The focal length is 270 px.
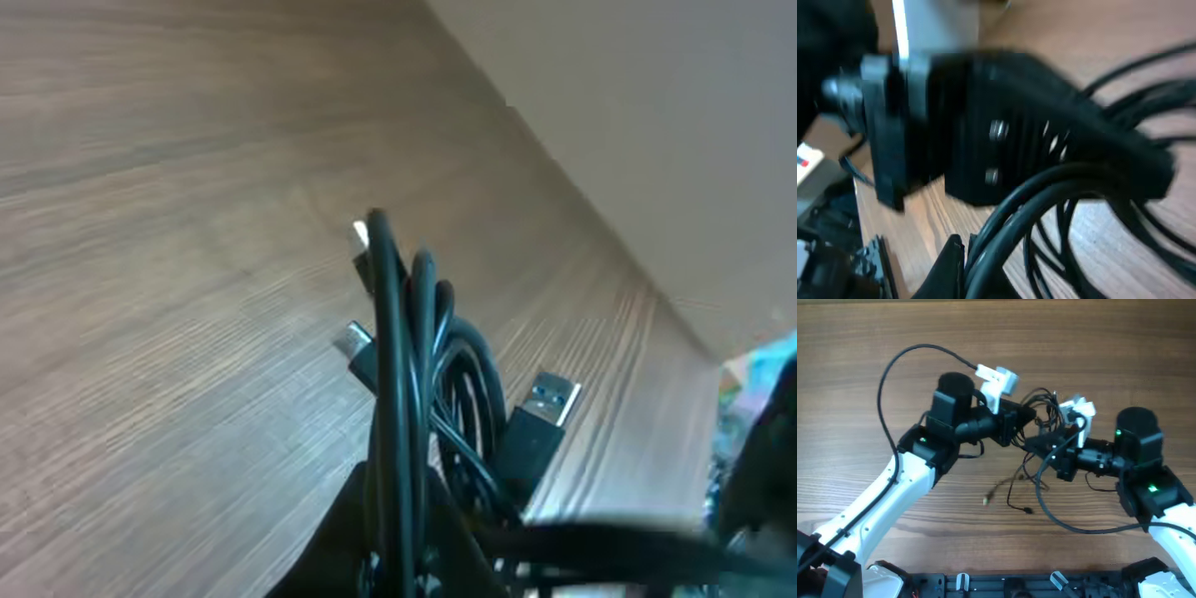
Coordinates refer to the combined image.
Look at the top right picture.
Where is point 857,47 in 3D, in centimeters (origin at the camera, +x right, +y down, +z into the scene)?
(-8.1, -6.0, 14.9)

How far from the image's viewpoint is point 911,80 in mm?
88

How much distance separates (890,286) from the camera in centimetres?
43.4

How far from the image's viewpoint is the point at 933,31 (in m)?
0.119

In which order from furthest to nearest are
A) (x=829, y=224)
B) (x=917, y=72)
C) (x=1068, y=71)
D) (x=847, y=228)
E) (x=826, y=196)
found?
1. (x=826, y=196)
2. (x=829, y=224)
3. (x=847, y=228)
4. (x=1068, y=71)
5. (x=917, y=72)

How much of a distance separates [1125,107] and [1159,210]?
240 mm

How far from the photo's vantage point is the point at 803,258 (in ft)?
1.058

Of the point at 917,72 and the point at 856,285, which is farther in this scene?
the point at 856,285

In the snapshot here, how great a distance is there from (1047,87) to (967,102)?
3.0 cm

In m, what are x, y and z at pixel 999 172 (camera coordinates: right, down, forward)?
(0.001, 0.010, 0.114)

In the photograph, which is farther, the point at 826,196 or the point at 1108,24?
the point at 826,196

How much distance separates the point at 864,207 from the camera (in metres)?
0.687

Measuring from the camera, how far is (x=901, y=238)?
51.9 centimetres

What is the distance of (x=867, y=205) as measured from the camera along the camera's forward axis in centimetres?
68.4

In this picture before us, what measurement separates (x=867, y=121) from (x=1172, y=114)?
37.0 cm

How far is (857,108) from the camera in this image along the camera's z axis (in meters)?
0.131

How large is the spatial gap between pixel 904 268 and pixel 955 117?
44.6 cm
